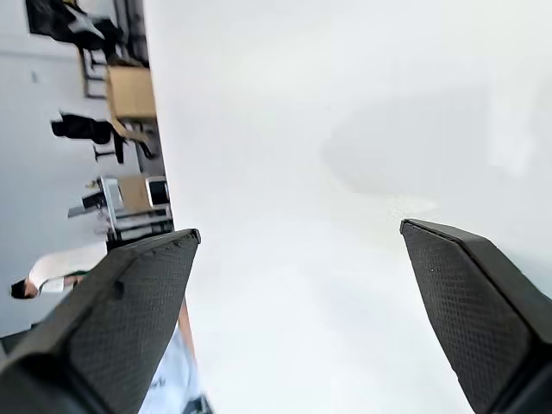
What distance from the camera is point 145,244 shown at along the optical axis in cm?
7.5

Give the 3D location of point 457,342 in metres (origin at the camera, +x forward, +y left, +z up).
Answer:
(0.068, -0.044, -0.032)

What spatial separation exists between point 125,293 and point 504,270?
0.087 meters

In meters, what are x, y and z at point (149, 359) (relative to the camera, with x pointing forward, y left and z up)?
(0.068, 0.036, -0.036)

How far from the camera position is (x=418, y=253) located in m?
0.088

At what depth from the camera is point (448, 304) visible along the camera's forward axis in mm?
72

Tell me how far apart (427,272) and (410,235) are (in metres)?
0.015

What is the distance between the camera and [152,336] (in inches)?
2.74

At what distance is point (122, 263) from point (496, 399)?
0.294 ft

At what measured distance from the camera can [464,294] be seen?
6.5cm

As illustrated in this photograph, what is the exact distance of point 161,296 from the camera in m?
0.075

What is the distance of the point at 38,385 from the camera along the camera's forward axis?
4.4 cm

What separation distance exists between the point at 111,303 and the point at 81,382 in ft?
0.048

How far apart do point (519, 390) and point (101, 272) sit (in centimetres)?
9.3

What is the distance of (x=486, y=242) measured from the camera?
6.7cm

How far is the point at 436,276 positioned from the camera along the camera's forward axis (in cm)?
7.8

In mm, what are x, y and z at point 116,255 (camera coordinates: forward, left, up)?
(67, 44, -9)
